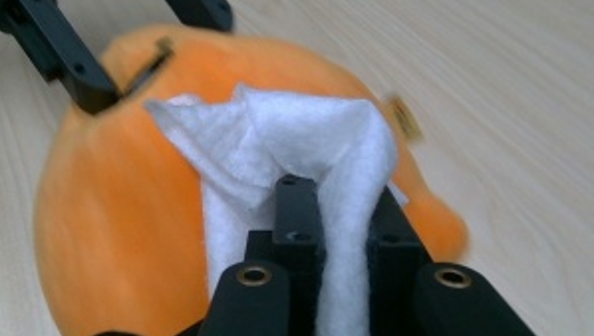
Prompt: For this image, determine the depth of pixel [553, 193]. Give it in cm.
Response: 21.9

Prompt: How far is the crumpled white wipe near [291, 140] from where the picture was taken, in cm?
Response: 9.9

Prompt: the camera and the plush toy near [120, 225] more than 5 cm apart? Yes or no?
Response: Yes.

